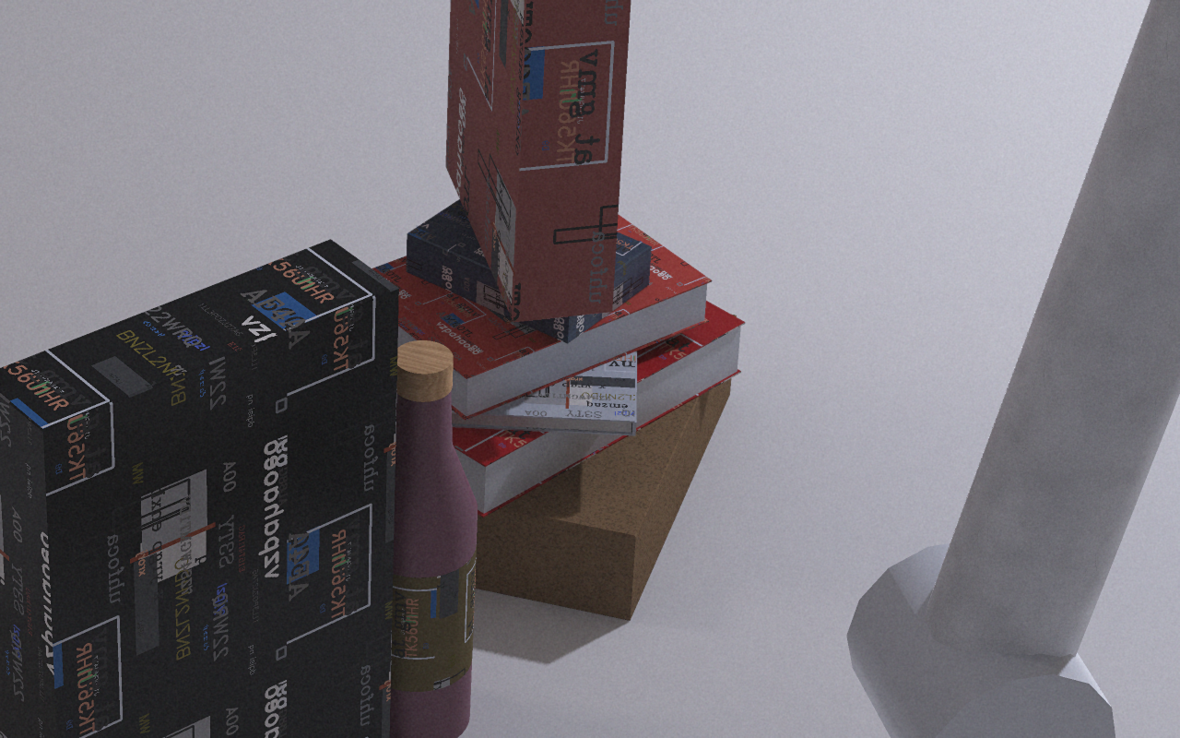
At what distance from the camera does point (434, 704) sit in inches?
76.16

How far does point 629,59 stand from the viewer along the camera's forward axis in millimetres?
2575

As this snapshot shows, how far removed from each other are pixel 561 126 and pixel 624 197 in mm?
484

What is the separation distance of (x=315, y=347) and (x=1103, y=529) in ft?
1.252

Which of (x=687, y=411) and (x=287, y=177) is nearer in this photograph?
(x=687, y=411)

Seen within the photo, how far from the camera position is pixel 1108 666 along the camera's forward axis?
2036 mm

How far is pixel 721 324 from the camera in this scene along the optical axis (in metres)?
2.130

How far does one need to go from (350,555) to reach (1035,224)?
73.3cm

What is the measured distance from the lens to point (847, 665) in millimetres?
2026

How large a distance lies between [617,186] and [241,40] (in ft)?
2.192

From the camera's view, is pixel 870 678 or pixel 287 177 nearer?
pixel 870 678

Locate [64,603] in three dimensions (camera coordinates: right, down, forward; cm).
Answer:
(-24.6, 11.0, 172.1)

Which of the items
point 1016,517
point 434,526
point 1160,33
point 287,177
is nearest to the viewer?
point 1160,33

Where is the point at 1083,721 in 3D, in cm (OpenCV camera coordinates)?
(23.7, 16.9, 176.9)

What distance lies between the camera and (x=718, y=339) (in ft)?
6.964

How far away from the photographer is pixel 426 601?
6.213ft

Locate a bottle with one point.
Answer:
(430, 554)

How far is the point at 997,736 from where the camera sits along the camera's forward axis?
1758 millimetres
